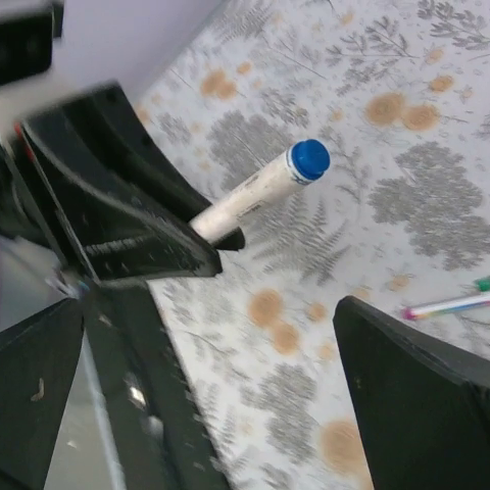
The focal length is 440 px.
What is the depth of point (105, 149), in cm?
24.4
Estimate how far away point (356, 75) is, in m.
0.49
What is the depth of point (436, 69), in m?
0.43
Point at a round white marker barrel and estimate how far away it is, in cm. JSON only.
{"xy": [295, 168], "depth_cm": 15.6}
